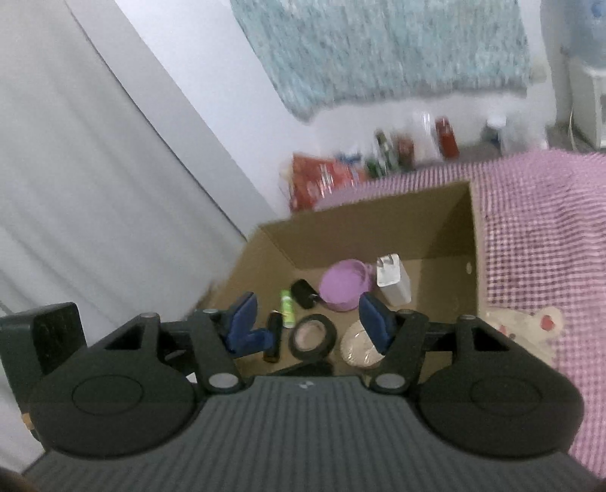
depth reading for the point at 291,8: 1092mm
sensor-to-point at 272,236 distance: 457mm
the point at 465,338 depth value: 72mm
